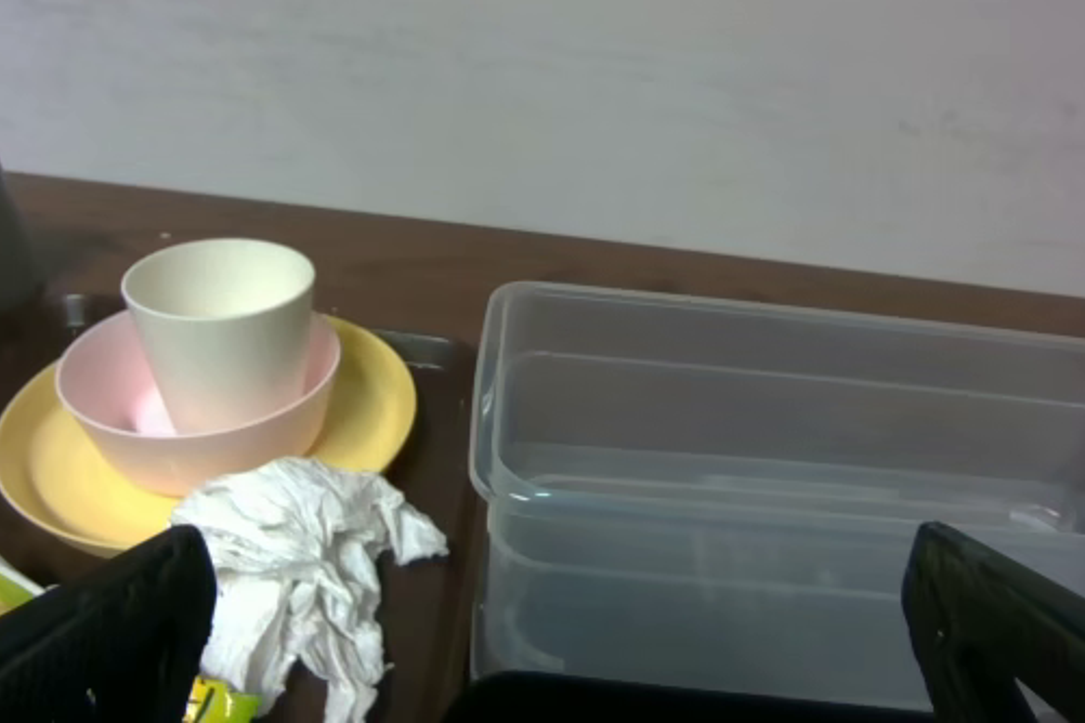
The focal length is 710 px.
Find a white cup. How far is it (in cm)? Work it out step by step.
Position in the image: (217, 293)
Opposite edges: (203, 241), (268, 414)
Size in the image = √((268 - 203)² + (414 - 241)²) = 185 px
Physical size ≈ 8.5 cm
Distance from the camera = focal length · physical size / size in the image = 710 · 8.5 / 185 = 32.6 cm
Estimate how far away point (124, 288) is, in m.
0.281
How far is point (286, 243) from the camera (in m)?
0.544
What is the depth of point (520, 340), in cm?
31.2
